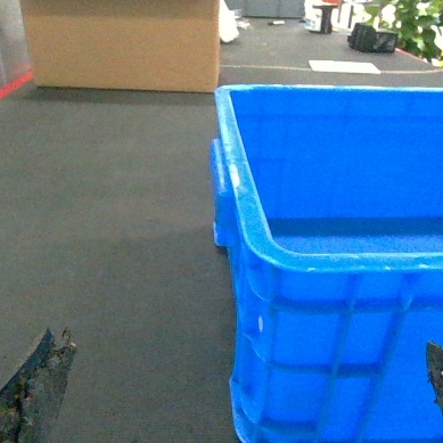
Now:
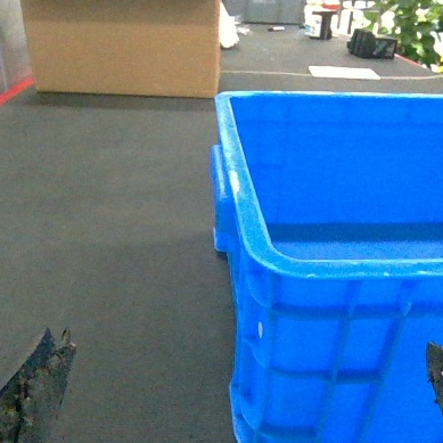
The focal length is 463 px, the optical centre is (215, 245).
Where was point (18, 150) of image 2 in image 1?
[17, 146]
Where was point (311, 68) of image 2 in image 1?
[311, 63]
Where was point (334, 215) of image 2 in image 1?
[334, 210]
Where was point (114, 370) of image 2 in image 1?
[114, 365]
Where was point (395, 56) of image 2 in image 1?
[396, 50]
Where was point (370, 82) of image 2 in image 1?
[371, 76]
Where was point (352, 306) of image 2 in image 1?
[353, 300]
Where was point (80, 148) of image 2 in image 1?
[79, 143]
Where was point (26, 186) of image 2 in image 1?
[26, 181]
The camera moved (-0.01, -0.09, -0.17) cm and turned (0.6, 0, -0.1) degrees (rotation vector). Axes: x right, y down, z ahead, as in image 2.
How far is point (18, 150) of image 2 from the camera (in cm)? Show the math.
Same point in image 1: (17, 146)
Lens distortion: small
Corrected for the turn = (17, 146) rotated by (-0.6, 0, 0.1) degrees = (18, 151)
Disparity in y = 151 - 150 = 1 px, too small to triangulate
Depth by eye: about 81.7 cm
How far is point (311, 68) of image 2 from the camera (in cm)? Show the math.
Same point in image 1: (311, 63)
Lens distortion: small
Corrected for the turn = (311, 63) rotated by (-0.6, 0, 0.1) degrees = (311, 69)
Disparity in y = 69 - 68 = 1 px, too small to triangulate
Depth by eye: about 153.2 cm
